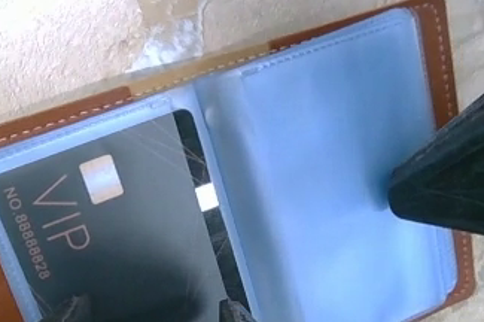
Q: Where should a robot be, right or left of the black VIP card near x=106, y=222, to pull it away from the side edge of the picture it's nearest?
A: right
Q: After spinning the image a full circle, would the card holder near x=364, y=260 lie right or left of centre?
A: right
